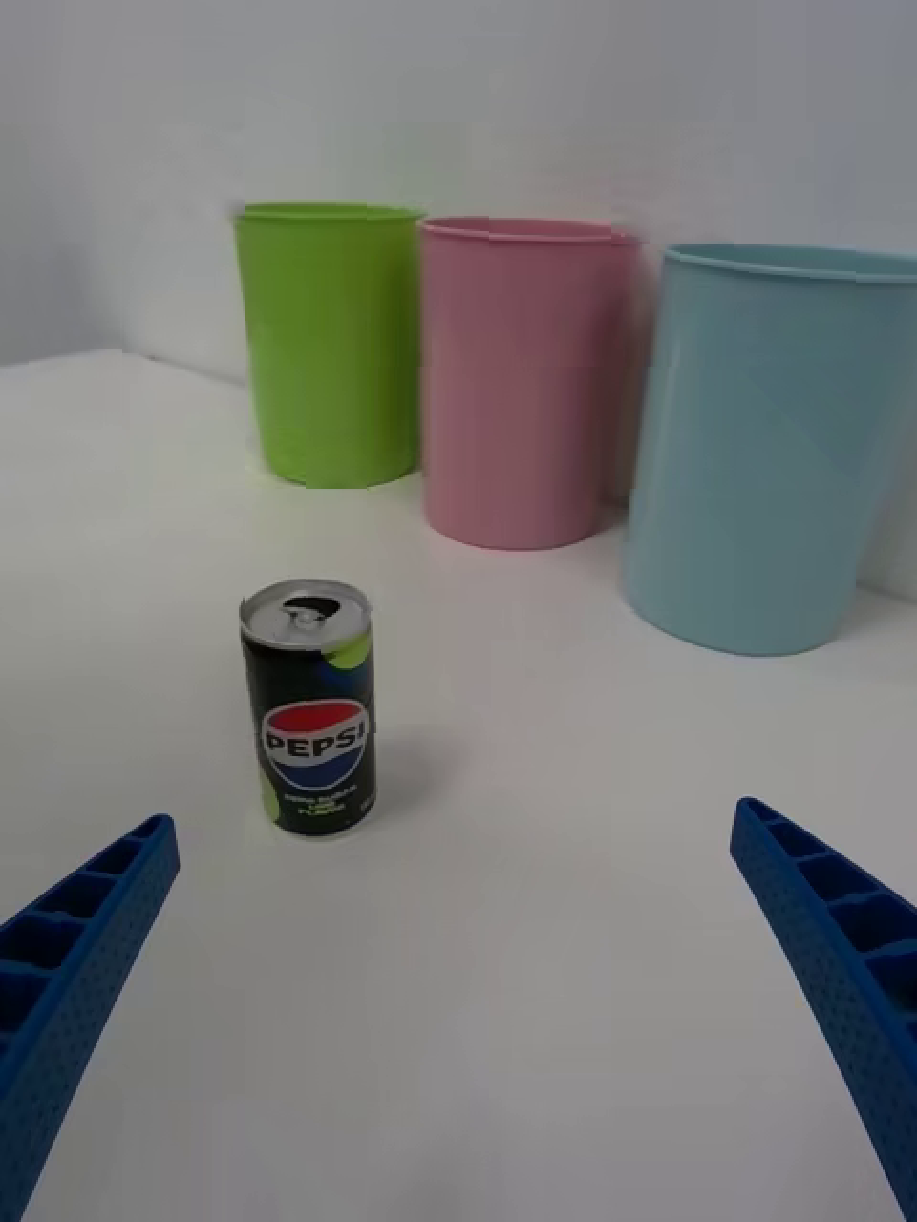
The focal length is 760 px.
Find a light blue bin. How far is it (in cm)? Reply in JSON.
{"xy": [774, 417], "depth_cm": 39.6}
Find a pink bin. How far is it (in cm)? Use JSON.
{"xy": [520, 350], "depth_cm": 50.5}
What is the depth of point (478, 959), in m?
0.283
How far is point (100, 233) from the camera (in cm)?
100.3
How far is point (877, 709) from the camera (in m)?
0.427
